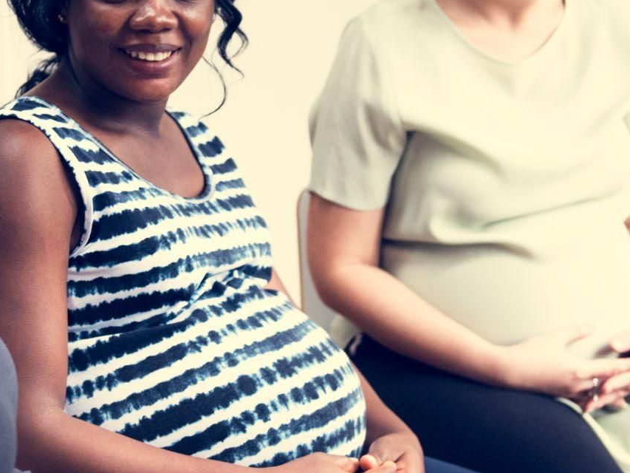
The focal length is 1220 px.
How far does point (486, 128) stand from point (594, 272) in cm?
24

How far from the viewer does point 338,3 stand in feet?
8.72

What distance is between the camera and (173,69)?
134 centimetres

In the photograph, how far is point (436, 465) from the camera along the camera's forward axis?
1.47 meters

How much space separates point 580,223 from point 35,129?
0.83 metres

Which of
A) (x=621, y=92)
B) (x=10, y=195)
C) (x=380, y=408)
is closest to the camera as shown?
(x=10, y=195)

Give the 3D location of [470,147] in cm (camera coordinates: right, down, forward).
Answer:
(20, -12, 164)

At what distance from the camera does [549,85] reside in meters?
1.74

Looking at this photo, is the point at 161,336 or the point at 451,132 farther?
the point at 451,132

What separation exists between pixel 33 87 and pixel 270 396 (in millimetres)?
444

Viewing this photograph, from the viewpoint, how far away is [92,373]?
1224 millimetres

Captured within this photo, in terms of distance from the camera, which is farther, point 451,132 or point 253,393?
point 451,132

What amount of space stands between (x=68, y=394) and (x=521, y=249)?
701 mm

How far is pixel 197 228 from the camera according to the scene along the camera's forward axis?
131 centimetres

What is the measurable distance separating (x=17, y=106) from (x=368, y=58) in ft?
1.86

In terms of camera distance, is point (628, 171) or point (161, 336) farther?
point (628, 171)

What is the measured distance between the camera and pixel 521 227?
1680 millimetres

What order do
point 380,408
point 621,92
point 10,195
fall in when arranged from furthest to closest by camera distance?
point 621,92
point 380,408
point 10,195

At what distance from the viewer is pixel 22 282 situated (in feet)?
3.75

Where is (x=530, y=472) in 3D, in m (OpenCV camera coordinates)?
(0.26, 0.28, 1.53)

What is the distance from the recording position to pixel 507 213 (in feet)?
5.48

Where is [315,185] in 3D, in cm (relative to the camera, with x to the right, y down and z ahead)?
(0, -7, 168)

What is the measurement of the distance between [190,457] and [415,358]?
517 mm
